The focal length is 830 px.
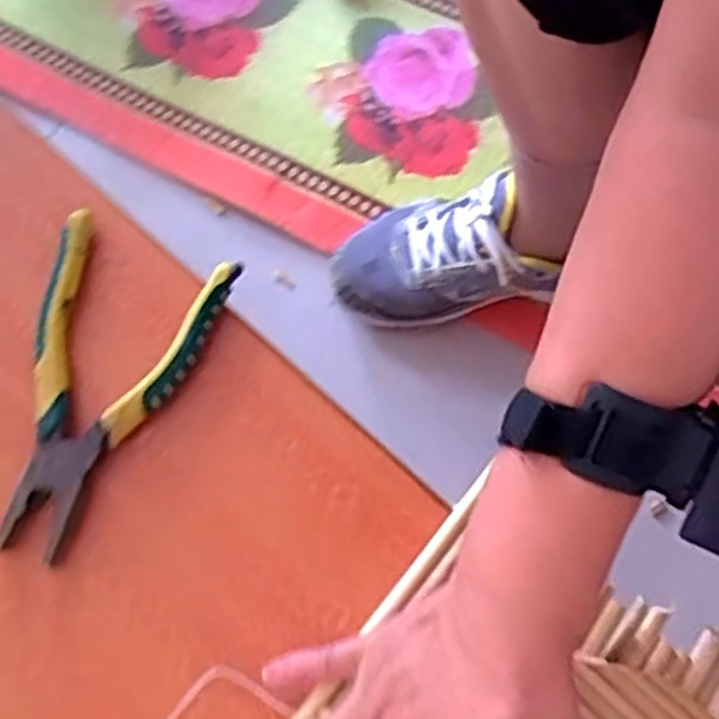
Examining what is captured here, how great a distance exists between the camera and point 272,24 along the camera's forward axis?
758 mm

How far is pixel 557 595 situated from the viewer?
336 millimetres

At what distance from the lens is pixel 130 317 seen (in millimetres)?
469

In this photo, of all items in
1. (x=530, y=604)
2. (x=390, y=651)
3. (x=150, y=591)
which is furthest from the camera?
(x=150, y=591)

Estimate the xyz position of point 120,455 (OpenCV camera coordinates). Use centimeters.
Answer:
(-12.7, 5.0, 44.4)

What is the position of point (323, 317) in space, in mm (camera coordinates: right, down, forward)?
(-31, -36, 709)

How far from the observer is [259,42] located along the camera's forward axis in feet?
2.474

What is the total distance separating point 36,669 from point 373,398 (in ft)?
1.120

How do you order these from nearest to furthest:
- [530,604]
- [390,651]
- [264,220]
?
[530,604] < [390,651] < [264,220]

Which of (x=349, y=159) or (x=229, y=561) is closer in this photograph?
(x=229, y=561)

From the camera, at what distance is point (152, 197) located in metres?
0.710

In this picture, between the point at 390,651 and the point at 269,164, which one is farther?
the point at 269,164

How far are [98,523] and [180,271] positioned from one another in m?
0.142

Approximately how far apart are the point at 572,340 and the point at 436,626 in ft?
0.451

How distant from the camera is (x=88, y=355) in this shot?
1.512ft

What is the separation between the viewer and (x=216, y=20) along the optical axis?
2.492ft

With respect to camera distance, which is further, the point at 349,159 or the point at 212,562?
the point at 349,159

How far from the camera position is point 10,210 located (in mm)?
481

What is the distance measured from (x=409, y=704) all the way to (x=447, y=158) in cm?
48.7

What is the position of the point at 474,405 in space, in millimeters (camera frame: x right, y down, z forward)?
(93, 36, 690)

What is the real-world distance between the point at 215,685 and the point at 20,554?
119 mm

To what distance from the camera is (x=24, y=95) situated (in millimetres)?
737

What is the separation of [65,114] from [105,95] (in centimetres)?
4.0
